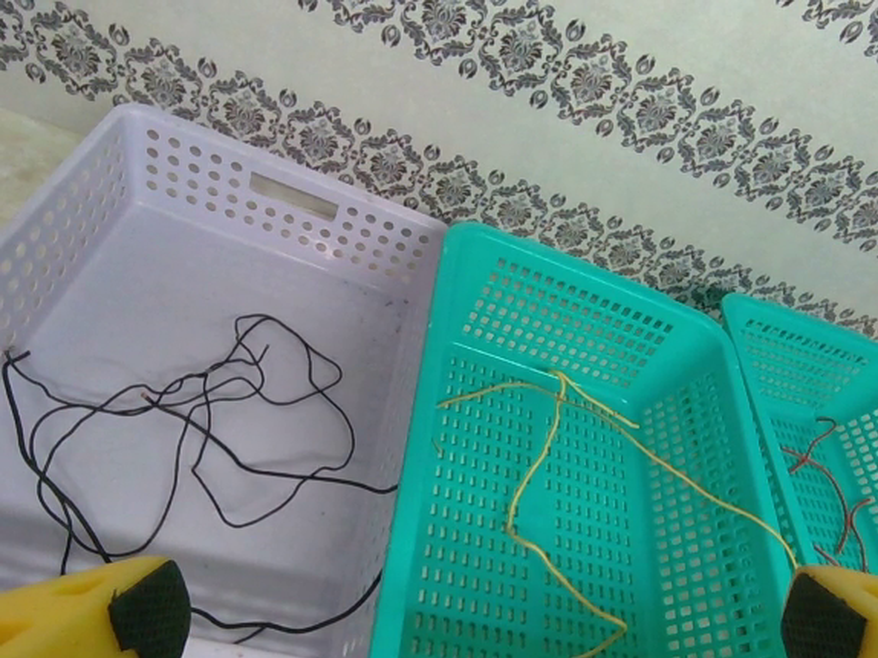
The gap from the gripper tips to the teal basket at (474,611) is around 0.327 meters.
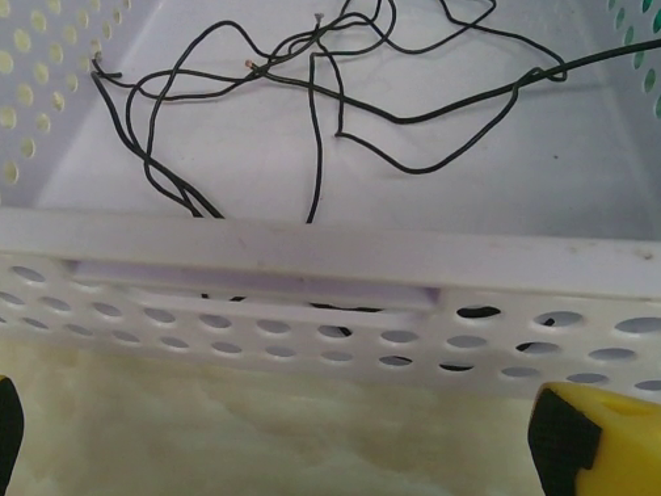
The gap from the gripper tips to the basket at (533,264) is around 0.050 meters.
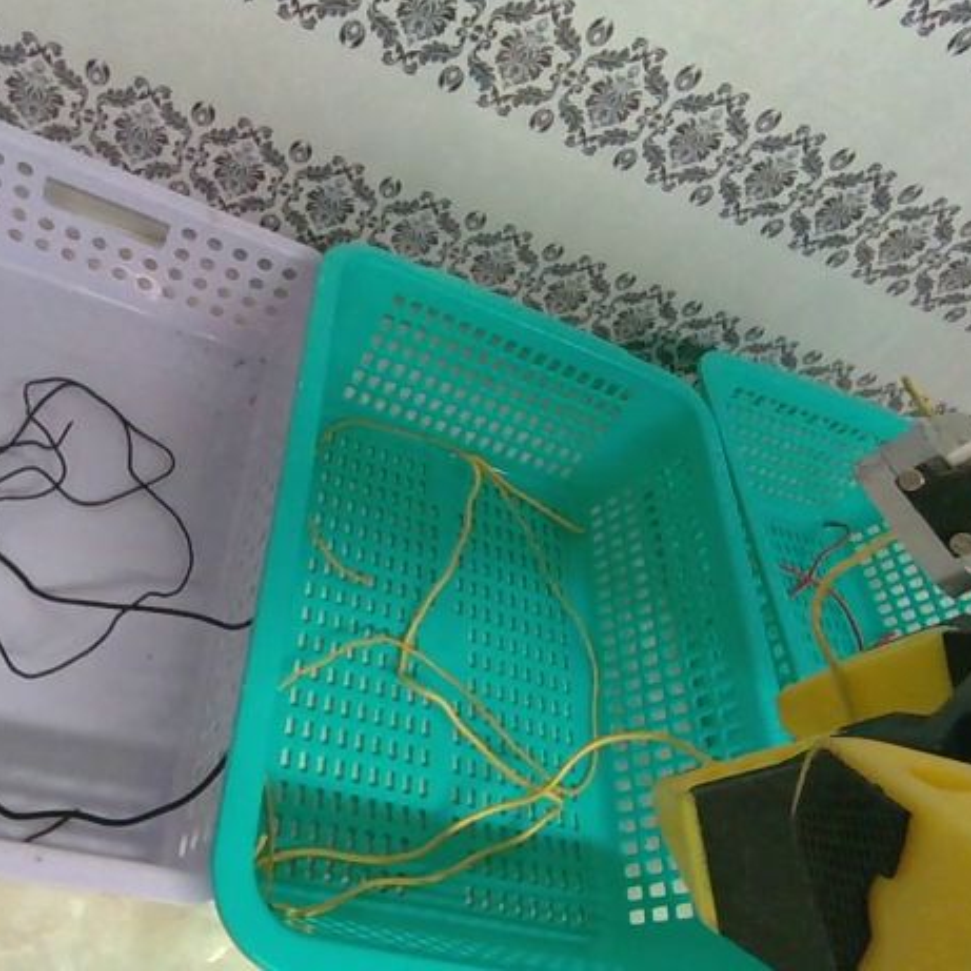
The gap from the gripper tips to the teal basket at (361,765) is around 0.324 meters.
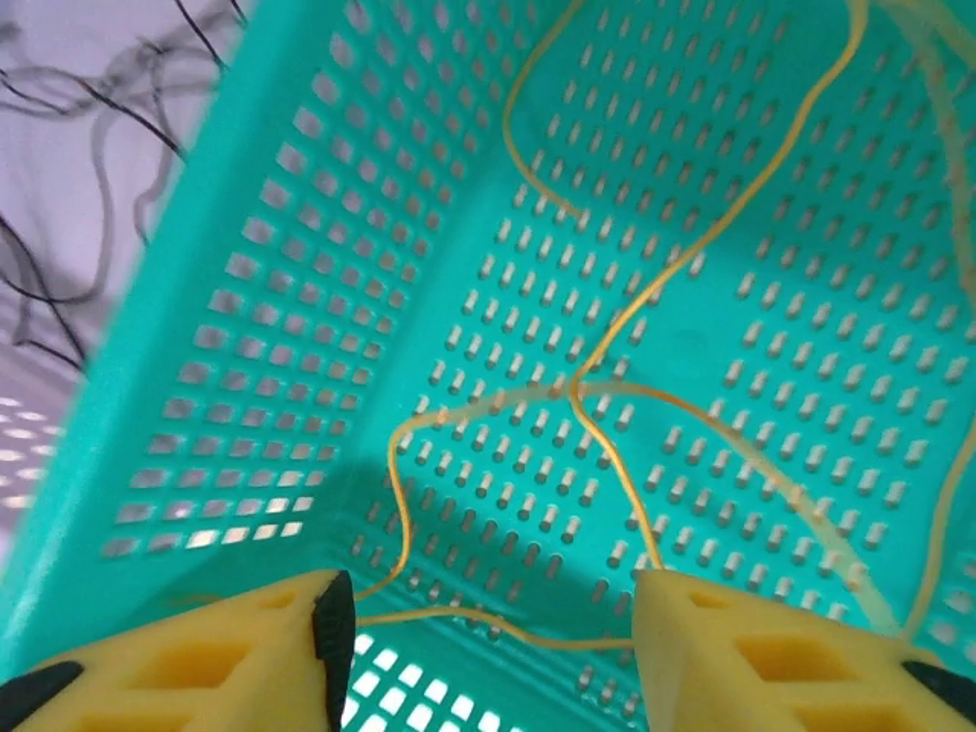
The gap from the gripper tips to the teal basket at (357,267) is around 0.132 meters.
